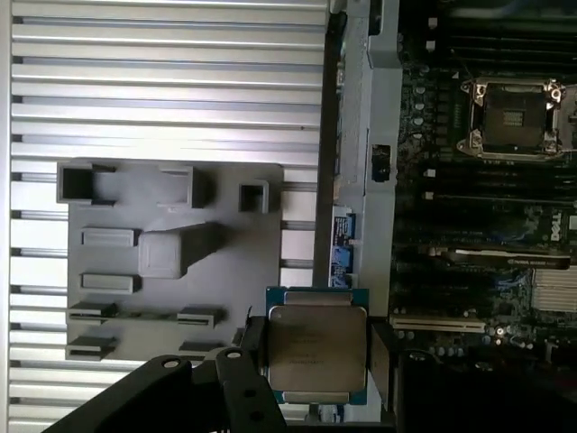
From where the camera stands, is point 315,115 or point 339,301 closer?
point 339,301

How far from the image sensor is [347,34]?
291 mm

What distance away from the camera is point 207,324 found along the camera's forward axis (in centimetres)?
34.3

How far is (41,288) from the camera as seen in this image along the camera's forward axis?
374 millimetres

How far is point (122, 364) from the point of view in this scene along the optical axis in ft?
1.228

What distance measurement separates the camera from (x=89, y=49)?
0.360 m

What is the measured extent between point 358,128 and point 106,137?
0.894 feet

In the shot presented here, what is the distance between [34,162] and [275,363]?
1.166ft

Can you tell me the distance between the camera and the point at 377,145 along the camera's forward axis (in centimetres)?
18.9

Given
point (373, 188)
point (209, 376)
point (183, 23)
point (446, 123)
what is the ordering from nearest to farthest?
point (209, 376)
point (373, 188)
point (446, 123)
point (183, 23)

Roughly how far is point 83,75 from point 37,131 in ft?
0.247

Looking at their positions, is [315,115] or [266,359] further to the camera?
[315,115]

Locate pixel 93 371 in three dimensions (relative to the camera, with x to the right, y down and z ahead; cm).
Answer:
(-21.0, 16.1, 37.7)

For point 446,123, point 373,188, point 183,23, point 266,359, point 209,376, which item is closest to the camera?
point 209,376

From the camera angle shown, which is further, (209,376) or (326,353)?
(326,353)

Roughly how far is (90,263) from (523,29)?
479 mm

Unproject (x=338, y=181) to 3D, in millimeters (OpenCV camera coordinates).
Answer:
(42, -33, 304)

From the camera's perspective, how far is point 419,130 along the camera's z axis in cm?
33.5

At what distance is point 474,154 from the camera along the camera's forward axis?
0.335 m

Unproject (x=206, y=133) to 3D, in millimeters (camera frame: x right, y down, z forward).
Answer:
(-85, -89, 361)

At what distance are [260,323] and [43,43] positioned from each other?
15.37 inches

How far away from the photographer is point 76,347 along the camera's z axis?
0.343 meters

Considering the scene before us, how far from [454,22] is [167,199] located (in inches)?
12.79
